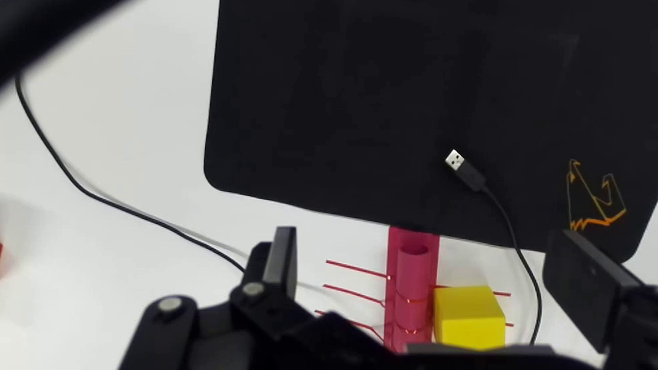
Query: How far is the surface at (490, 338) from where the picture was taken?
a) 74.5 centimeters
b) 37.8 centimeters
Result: b
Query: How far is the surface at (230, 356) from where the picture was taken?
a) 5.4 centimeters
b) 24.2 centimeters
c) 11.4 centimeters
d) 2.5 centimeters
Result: c
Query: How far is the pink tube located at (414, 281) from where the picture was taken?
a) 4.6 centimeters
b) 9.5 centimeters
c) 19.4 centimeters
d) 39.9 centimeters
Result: d
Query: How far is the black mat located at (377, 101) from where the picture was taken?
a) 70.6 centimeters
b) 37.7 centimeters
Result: b
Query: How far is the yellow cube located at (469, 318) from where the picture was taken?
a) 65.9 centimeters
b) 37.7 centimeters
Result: b
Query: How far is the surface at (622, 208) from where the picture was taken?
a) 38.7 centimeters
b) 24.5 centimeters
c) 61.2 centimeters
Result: a
